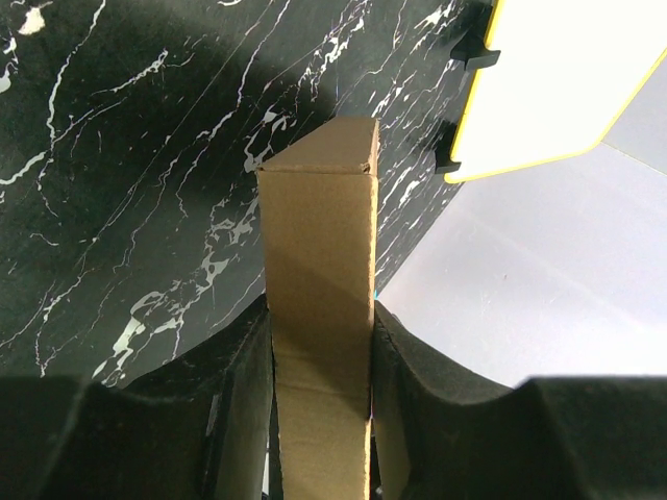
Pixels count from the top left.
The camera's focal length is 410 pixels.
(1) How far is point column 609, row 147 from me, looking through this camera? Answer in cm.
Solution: 72.4
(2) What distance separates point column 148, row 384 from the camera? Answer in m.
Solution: 0.071
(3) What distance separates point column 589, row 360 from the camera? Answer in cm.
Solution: 67.8
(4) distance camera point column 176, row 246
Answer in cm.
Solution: 24.1
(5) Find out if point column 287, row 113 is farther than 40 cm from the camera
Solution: no
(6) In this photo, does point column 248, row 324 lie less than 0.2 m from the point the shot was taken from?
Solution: yes
